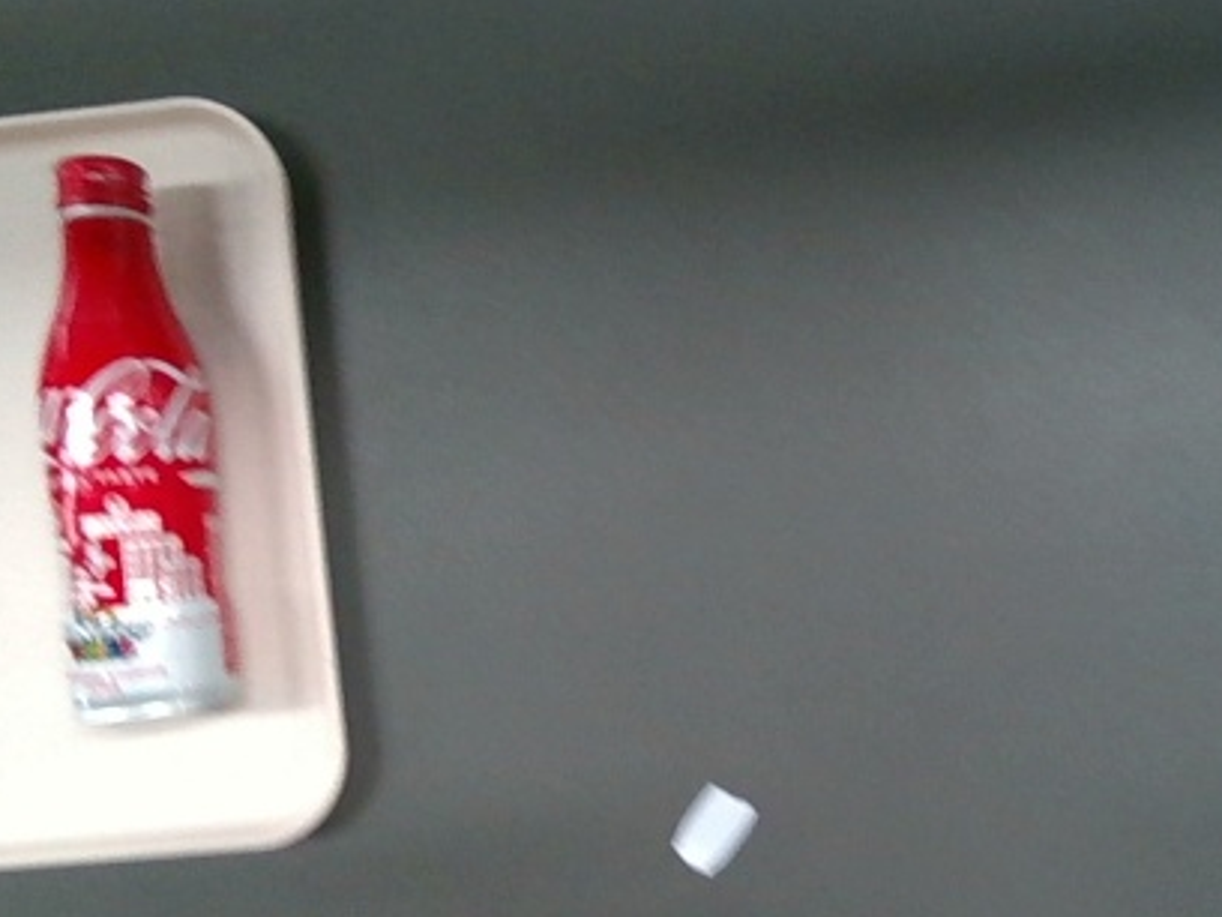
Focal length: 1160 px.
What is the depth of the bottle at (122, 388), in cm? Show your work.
True size ≈ 19.2 cm
Opposite edges: (99, 157), (155, 717)
Apparent size = sqrt((155 - 99)^2 + (717 - 157)^2) = 563 px
Depth = focal length * true size / apparent size = 1160 * 19.2 / 563 = 39.6 cm
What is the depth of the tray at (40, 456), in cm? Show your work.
True size ≈ 27.4 cm
Opposite edges: (14, 118), (73, 862)
Apparent size = sqrt((73 - 14)^2 + (862 - 118)^2) = 746 px
Depth = focal length * true size / apparent size = 1160 * 27.4 / 746 = 42.6 cm
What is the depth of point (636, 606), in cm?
41.9
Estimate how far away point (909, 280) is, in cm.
41.4
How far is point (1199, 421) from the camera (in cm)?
41.2
